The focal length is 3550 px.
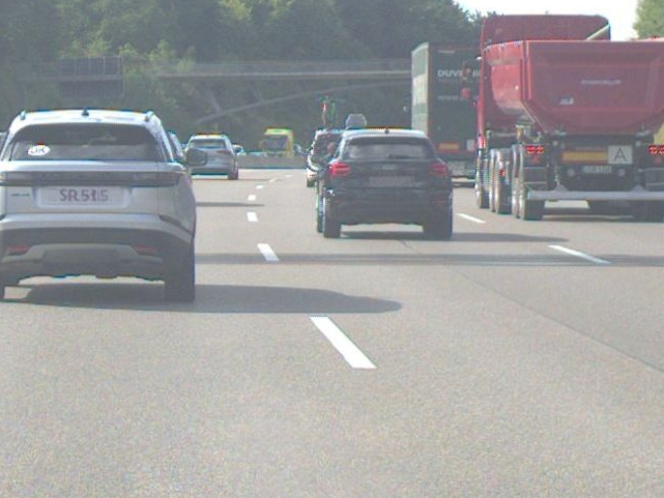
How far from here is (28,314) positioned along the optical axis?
28176 mm

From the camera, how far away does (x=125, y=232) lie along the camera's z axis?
92.9 feet

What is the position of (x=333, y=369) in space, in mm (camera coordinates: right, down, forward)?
(6, 747, 22240)

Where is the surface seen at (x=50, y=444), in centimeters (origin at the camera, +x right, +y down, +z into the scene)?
(-134, 93, 1690)

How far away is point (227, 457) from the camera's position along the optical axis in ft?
53.9

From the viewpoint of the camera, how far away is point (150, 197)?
2835cm

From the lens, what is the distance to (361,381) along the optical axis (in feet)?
69.5

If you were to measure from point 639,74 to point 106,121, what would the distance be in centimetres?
3005

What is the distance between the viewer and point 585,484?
15360 millimetres

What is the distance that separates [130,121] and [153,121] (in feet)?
0.72

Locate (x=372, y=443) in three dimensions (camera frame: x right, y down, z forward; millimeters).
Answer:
(194, 931, 17104)

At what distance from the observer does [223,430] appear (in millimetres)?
17727

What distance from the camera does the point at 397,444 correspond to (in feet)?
56.0

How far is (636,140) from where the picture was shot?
58410mm
